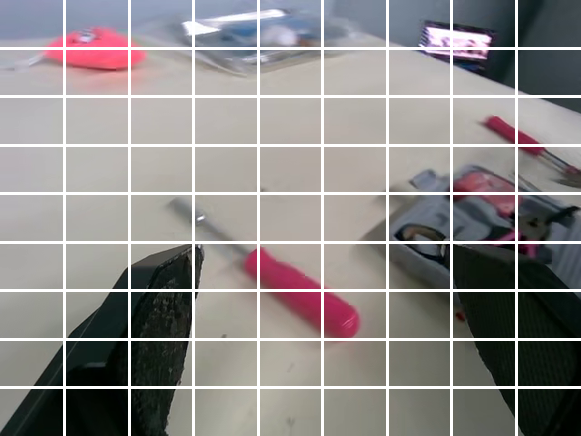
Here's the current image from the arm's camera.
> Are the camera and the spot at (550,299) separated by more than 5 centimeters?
Yes
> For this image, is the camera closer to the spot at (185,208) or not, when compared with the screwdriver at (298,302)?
No
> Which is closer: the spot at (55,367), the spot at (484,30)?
spot at (55,367)
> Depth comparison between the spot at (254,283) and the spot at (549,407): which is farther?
spot at (254,283)
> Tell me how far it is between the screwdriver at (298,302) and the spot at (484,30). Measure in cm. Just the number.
97.5
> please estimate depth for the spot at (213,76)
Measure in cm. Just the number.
51.9
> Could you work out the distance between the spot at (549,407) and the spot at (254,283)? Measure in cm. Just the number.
19.5
